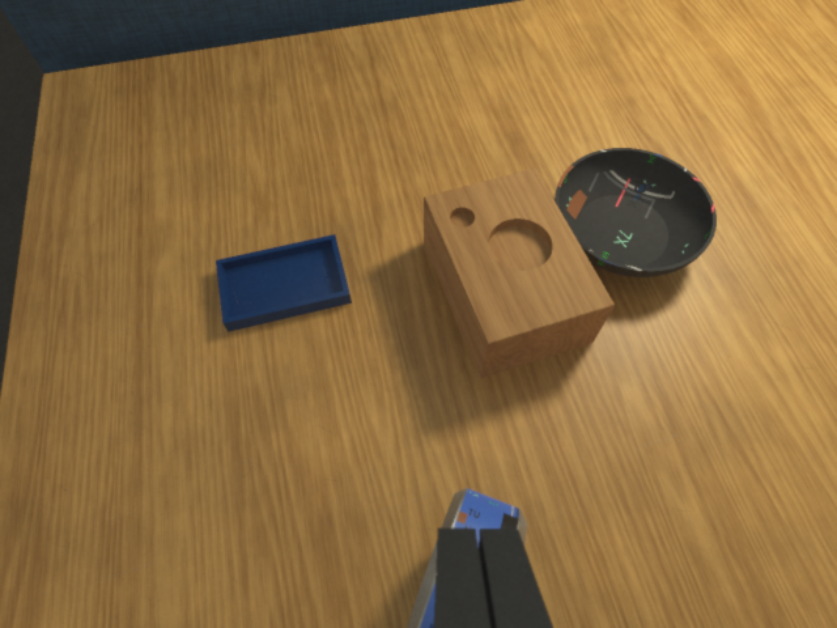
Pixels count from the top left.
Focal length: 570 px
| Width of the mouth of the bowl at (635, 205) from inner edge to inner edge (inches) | 4 inches |
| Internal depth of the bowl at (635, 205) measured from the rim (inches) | 1 inch |
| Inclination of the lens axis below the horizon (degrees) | 61° |
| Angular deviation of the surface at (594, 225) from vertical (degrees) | 90° |
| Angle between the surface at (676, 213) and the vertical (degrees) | 50° |
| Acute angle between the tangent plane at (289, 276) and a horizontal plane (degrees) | 0° |
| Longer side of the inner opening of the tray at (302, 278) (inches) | 3 inches |
